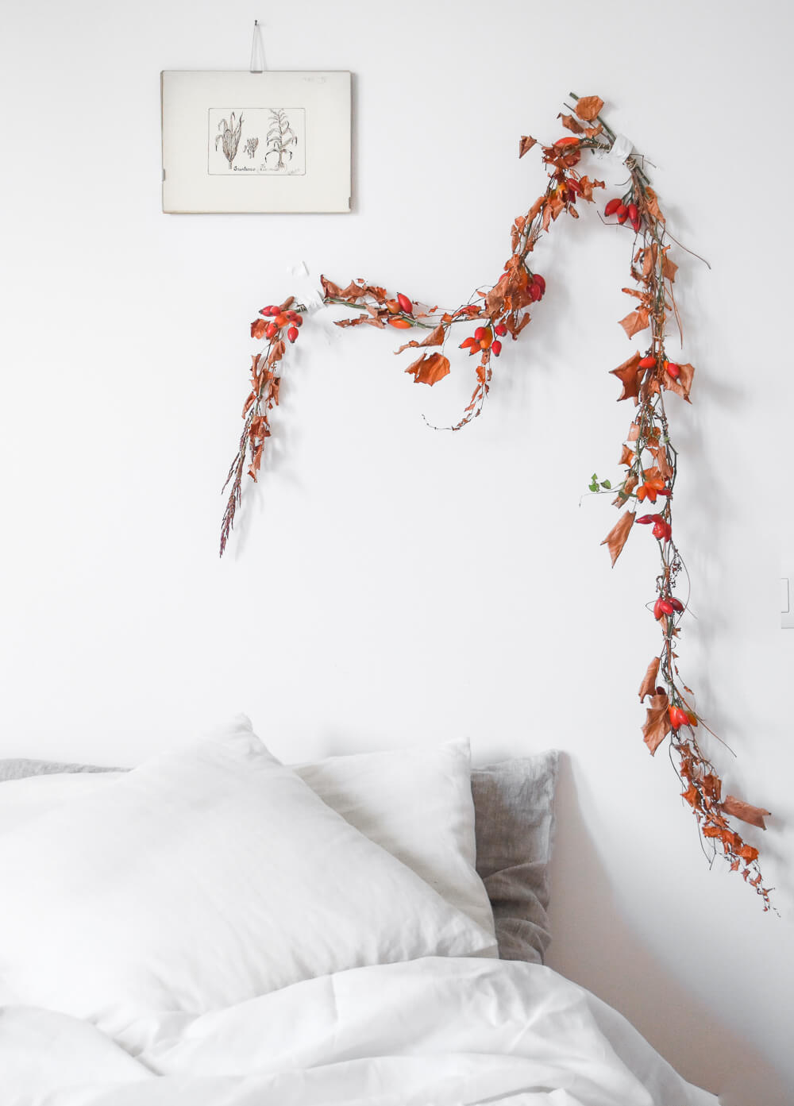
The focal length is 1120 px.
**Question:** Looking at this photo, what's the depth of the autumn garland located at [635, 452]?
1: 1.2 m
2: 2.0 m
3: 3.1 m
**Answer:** 2

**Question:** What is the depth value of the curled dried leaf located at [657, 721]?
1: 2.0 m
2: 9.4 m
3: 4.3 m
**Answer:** 1

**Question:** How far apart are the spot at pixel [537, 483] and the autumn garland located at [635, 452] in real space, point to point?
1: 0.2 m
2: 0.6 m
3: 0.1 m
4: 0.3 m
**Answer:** 1

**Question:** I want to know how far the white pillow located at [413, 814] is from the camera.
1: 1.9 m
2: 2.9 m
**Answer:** 1

